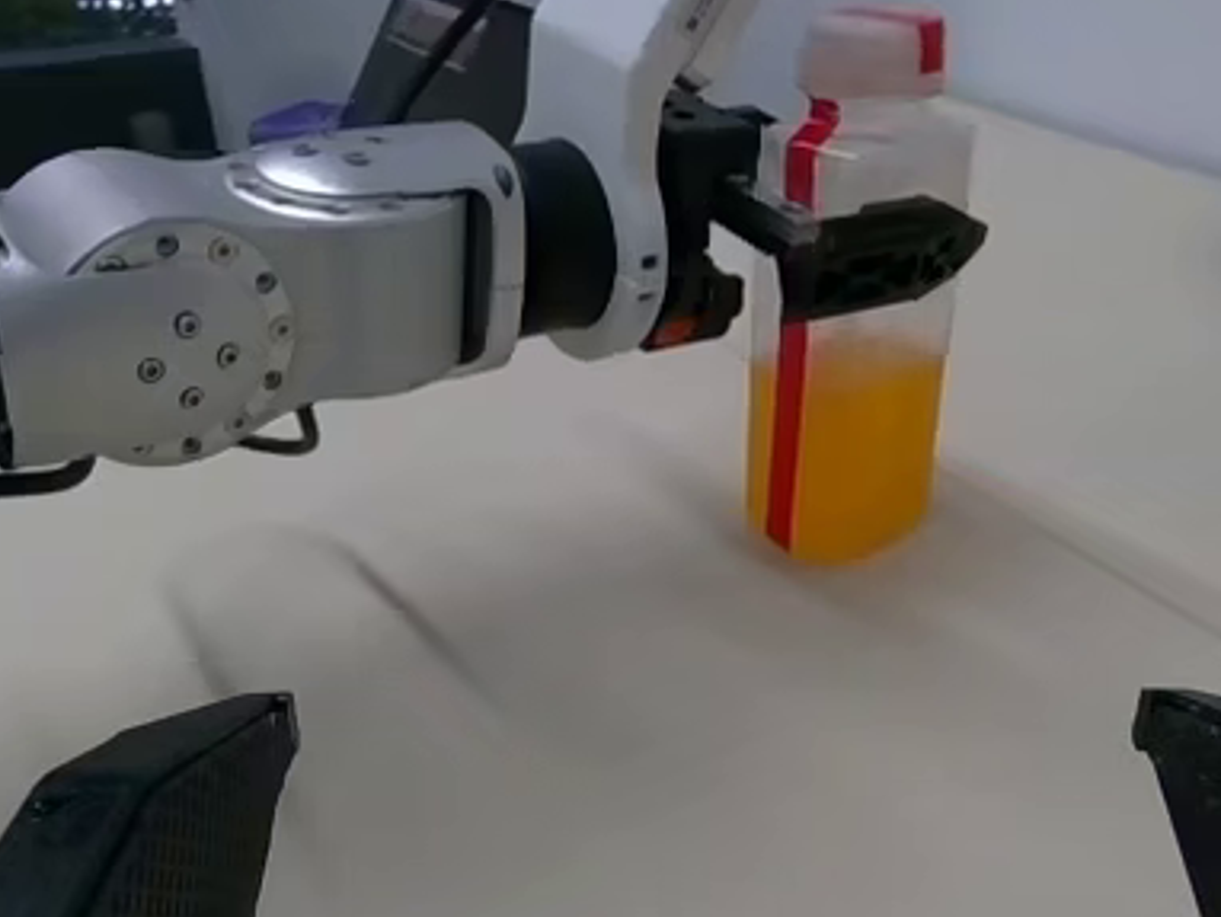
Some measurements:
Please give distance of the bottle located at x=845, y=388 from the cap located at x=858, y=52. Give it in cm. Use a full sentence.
The actual distance between the bottle located at x=845, y=388 and the cap located at x=858, y=52 is close to 9.4 cm.
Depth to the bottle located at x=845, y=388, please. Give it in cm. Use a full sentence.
Relative to the camera, the bottle located at x=845, y=388 sits at a depth of 37.5 cm.
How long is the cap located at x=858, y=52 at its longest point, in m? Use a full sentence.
Tip to tip, the cap located at x=858, y=52 measures about 0.037 m.
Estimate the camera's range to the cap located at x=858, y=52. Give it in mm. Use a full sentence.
The cap located at x=858, y=52 has a depth from the camera of 320 mm.
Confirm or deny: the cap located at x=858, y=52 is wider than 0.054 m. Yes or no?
No.
